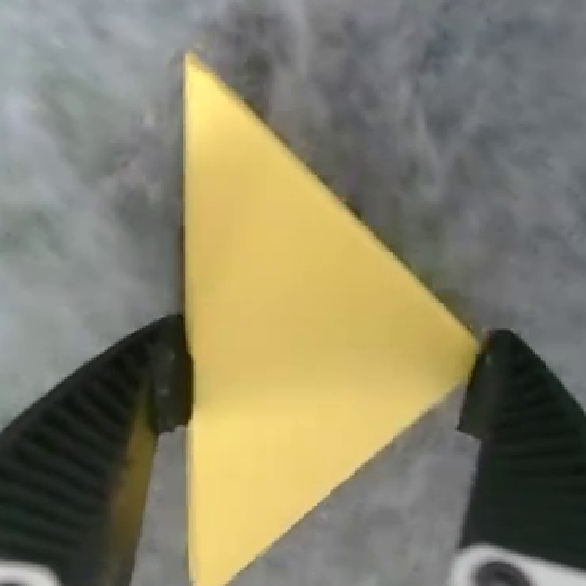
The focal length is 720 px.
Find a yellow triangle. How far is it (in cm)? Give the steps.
Location: (324, 349)
Endpoints: (187, 328), (459, 323)
Size in the image = sqrt((459 - 187)^2 + (328 - 323)^2) = 272 px
Real size: about 4.3 cm
Depth = focal length * real size / size in the image = 720 * 4.3 / 272 = 11.4 cm
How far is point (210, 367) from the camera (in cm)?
11.6
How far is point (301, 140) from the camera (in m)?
0.110
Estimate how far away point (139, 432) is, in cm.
10.0
